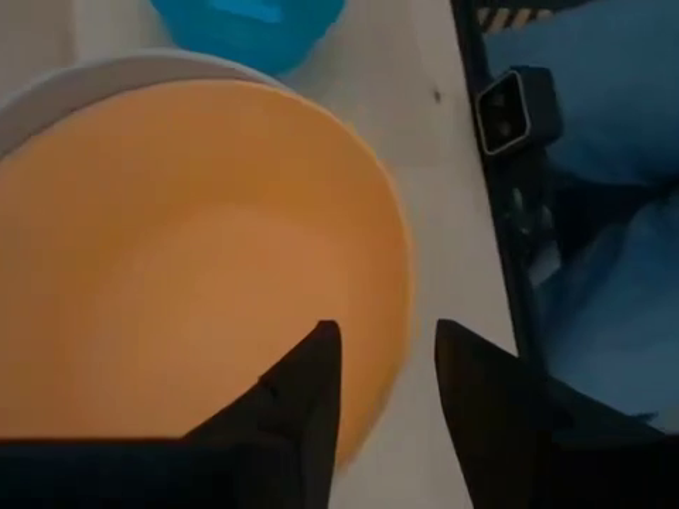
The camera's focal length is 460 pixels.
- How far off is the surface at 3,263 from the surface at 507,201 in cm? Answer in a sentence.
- The distance is about 28.0 centimetres.
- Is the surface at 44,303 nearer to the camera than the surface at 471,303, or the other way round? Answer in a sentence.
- It looks like the surface at 44,303 is nearer.
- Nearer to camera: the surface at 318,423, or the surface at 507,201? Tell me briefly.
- the surface at 318,423
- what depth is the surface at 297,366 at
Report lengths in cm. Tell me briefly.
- 7.7 centimetres.
